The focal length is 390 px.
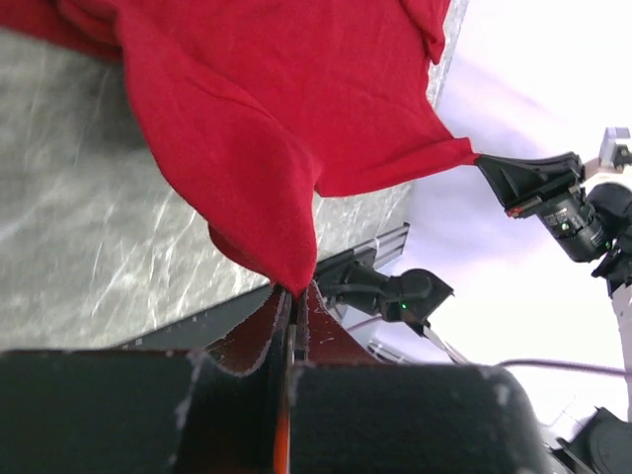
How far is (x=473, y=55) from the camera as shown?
69.0 cm

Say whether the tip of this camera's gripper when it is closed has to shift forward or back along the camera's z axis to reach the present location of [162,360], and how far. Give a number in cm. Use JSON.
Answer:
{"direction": "back", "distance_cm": 11.6}

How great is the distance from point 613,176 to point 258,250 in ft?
1.708

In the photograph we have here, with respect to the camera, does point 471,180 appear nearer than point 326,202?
No

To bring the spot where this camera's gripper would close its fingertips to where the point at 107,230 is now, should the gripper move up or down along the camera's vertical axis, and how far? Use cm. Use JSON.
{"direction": "up", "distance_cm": 2.3}

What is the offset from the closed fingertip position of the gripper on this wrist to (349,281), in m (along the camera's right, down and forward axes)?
(0.055, 0.043, 0.401)

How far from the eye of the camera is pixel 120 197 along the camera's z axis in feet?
0.752

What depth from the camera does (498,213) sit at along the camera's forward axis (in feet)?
2.365

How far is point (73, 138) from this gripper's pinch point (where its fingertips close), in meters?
0.144

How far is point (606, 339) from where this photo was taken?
68.9 centimetres

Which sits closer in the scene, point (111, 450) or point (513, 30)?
point (111, 450)

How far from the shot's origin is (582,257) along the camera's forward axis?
1.741 feet

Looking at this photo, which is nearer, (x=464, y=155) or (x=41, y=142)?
(x=41, y=142)

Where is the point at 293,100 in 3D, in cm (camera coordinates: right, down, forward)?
(-1.8, -11.9, 33.1)

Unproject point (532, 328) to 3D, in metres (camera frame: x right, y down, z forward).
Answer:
(0.424, 0.173, 0.745)

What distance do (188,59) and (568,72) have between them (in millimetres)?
656

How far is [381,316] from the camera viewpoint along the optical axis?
0.567 meters

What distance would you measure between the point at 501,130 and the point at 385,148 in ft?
1.187

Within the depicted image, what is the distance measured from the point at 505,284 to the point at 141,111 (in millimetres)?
743

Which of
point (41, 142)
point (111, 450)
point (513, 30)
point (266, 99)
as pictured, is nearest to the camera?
point (111, 450)

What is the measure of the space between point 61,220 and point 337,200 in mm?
326

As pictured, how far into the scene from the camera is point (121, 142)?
0.218 m

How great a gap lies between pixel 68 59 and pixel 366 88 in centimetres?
30.7

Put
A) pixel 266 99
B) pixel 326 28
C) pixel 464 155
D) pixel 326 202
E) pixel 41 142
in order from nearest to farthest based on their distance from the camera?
pixel 41 142
pixel 266 99
pixel 326 28
pixel 326 202
pixel 464 155

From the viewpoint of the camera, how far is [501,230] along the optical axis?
2.385 ft

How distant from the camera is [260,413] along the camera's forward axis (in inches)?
2.13

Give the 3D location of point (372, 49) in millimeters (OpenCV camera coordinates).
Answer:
(63, -205, 415)
